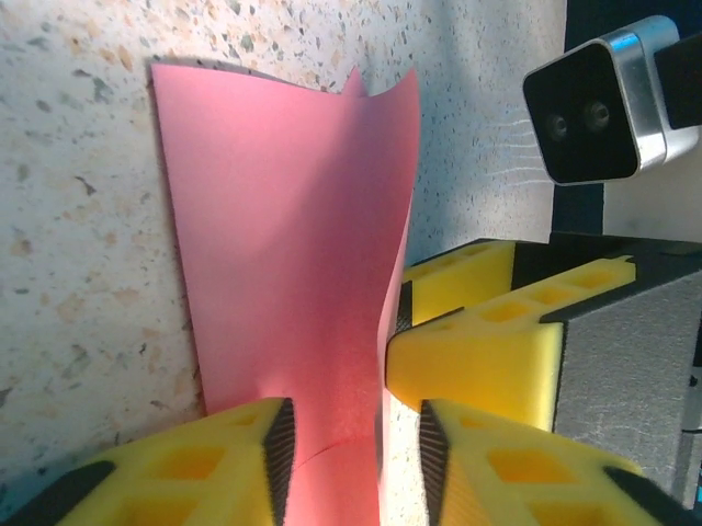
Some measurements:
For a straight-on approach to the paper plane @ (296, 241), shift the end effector 1.6 cm to the left and 2.8 cm up.
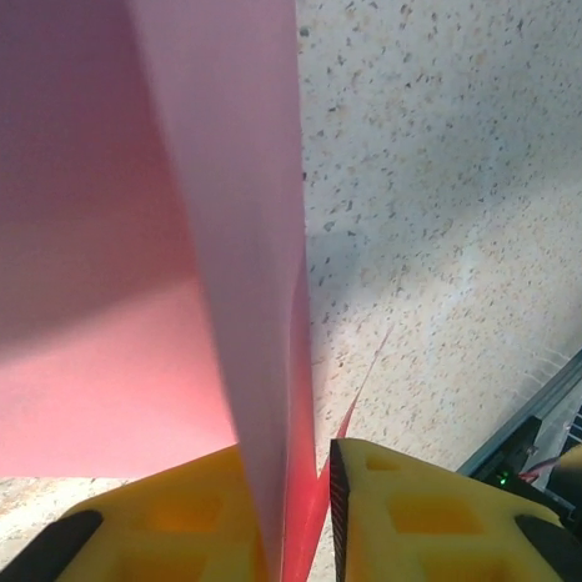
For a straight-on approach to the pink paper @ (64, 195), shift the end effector 4.5 cm to the left and 4.6 cm up.
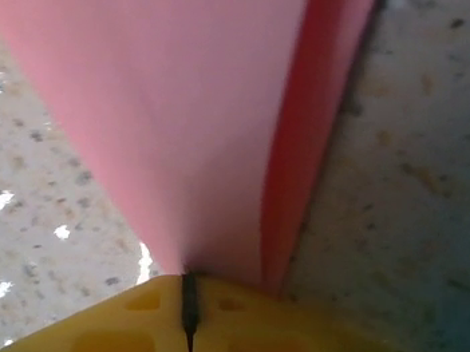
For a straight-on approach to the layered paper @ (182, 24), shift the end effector 0.2 cm to the left and 5.2 cm up.
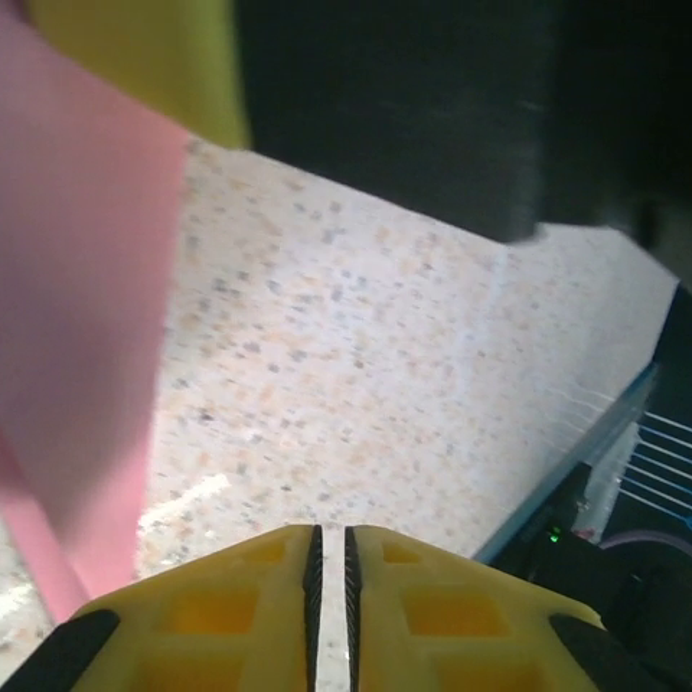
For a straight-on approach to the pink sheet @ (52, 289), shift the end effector 4.5 cm to the left and 4.0 cm up.
